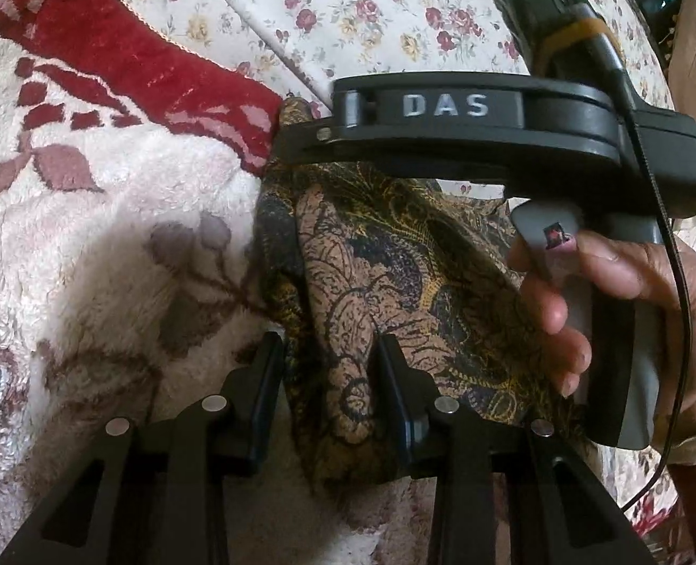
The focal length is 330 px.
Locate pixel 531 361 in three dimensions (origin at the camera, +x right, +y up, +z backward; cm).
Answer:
(10.0, -4.4, -15.5)

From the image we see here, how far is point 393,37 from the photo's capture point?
256 mm

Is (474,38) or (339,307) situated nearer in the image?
(339,307)

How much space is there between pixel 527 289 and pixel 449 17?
323 millimetres

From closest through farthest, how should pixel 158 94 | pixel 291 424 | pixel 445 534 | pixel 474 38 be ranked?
pixel 445 534
pixel 291 424
pixel 158 94
pixel 474 38

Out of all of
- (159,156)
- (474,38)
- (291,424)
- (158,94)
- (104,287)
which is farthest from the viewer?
(474,38)

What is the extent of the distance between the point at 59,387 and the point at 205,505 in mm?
57

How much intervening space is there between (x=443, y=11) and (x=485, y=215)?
24.7cm

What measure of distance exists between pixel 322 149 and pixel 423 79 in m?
0.06

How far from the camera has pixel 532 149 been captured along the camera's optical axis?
7.4 centimetres

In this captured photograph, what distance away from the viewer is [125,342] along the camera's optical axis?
0.277 ft

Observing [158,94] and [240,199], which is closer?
[240,199]

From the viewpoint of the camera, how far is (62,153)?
114 millimetres

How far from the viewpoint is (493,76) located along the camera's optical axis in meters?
0.07

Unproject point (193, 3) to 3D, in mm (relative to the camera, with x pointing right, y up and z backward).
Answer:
(-137, 253, -191)

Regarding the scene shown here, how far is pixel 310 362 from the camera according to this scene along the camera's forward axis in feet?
0.38

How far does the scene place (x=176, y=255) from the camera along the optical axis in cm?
11.2

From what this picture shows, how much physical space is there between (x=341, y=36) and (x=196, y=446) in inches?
12.76

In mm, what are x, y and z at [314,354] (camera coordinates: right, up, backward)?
(-12, -26, -117)

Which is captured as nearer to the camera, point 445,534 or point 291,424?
point 445,534

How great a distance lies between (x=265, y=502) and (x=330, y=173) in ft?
0.50

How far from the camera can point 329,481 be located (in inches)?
4.00

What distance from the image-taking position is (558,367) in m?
0.11
